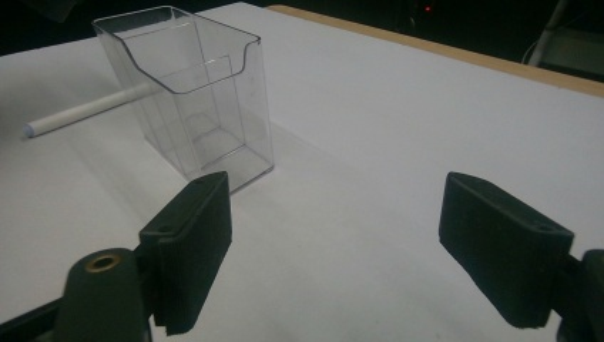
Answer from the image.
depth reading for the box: 17.0 centimetres
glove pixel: no glove in view
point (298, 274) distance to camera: 18.2 centimetres
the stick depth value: 31.5 centimetres
